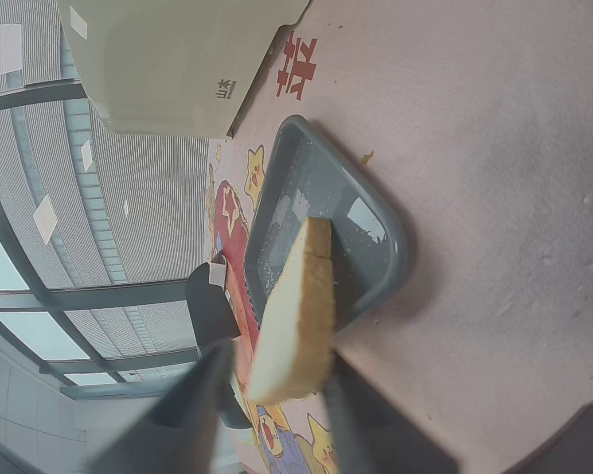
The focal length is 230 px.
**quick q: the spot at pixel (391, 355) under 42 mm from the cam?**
No.

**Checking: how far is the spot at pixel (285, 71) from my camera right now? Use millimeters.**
145

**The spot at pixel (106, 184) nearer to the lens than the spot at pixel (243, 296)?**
No.

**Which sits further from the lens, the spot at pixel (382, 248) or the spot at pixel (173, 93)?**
spot at pixel (173, 93)

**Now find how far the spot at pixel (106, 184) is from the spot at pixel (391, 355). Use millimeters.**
1455

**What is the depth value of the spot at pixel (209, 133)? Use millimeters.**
246

